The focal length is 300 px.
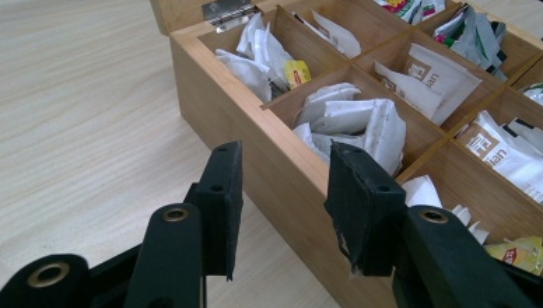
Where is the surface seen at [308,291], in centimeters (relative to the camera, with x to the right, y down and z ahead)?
(2.2, 8.2, 18.2)

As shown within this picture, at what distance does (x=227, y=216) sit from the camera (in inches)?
2.90

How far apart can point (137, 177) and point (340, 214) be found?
0.531 feet

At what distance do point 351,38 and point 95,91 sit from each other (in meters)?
0.208

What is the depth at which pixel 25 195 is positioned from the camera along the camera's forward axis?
18.9 cm

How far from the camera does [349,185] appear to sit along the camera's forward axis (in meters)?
0.086

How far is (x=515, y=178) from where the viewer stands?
0.185 m

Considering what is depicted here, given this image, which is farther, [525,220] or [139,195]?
[139,195]

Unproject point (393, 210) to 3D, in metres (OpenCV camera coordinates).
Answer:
(0.029, 0.014, 0.074)

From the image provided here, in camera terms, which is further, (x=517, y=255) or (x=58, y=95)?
(x=58, y=95)

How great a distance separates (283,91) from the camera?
0.189 m

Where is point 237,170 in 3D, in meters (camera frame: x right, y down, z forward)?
(-0.010, 0.005, 0.088)

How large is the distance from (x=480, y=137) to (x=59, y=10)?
38.8 cm

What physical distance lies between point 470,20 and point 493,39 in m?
0.035

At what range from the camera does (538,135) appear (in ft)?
0.621

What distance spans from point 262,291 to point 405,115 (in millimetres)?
132

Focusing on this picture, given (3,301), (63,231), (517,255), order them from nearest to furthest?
(3,301) < (517,255) < (63,231)

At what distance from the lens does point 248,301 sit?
17.4 cm

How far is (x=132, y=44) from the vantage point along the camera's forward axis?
0.285 metres

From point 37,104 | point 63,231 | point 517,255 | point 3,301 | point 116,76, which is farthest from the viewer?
point 116,76

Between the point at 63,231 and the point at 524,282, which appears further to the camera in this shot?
the point at 63,231

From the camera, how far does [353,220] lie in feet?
0.273

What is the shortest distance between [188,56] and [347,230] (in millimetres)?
139
